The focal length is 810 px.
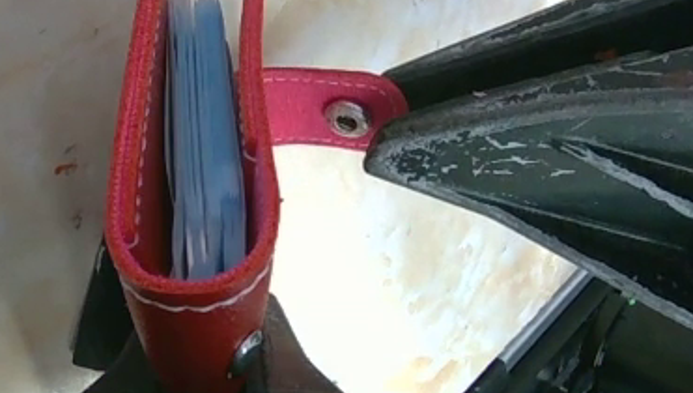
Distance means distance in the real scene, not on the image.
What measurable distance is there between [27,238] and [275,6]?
74mm

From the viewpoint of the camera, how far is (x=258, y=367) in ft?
0.336

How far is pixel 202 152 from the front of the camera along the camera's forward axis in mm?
103

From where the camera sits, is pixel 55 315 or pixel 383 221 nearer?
pixel 55 315

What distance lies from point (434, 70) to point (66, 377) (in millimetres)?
101

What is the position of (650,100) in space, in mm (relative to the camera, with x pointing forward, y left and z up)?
(140, -48, 16)

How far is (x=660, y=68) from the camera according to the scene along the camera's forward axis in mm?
143

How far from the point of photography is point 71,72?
144mm

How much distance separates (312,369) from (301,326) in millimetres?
129

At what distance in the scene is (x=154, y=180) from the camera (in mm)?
102

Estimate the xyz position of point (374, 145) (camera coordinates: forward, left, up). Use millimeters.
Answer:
(161, -5, 10)

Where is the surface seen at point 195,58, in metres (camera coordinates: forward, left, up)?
(0.114, 0.022, 0.020)

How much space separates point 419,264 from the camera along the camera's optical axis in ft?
0.893

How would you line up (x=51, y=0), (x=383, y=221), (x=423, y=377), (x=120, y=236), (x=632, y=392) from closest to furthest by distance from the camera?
(x=120, y=236)
(x=51, y=0)
(x=383, y=221)
(x=423, y=377)
(x=632, y=392)

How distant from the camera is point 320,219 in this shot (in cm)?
22.1

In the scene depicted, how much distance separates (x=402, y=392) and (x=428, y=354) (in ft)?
0.055

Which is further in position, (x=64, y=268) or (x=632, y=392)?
(x=632, y=392)

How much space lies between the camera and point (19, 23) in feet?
0.433

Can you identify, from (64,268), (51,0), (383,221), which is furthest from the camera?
(383,221)

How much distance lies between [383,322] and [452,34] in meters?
0.094

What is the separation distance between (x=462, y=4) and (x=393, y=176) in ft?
0.300

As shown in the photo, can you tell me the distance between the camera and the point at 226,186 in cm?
10.1

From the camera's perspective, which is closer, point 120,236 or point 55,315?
point 120,236
